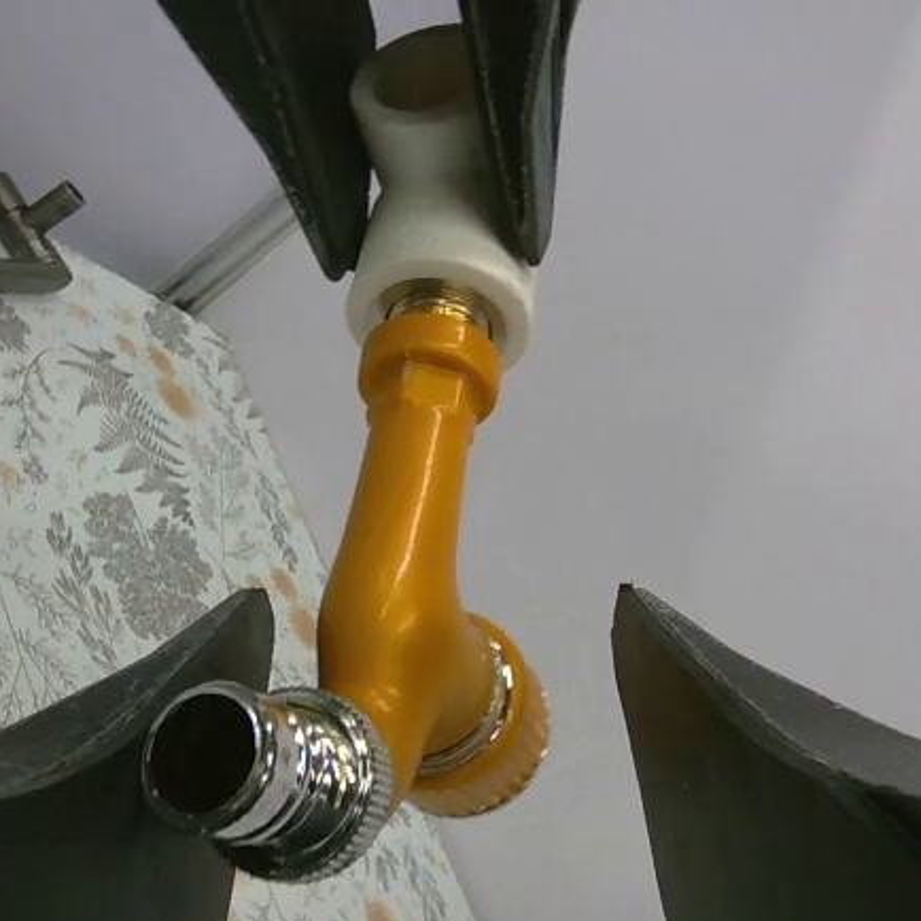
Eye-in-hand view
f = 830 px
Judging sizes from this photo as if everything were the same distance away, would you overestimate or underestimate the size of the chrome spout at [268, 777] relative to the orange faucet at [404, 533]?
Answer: overestimate
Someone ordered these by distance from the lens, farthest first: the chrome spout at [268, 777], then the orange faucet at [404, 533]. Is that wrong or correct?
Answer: wrong
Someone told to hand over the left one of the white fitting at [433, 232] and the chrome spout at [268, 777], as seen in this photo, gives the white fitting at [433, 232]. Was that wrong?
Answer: yes
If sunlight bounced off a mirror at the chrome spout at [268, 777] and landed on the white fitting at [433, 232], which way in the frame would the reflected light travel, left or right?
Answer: right
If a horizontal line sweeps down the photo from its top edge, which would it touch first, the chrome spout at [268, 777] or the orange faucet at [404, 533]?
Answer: the orange faucet
